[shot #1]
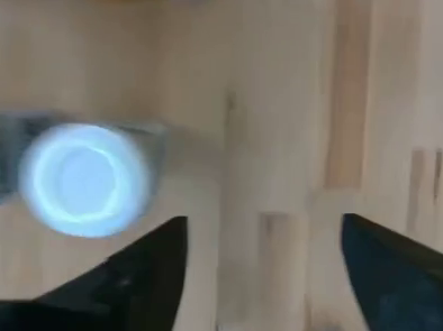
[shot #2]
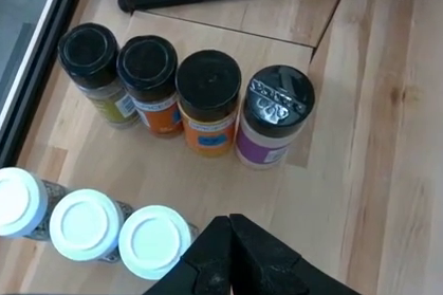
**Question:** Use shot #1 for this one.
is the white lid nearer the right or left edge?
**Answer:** left

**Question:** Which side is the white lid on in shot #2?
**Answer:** left

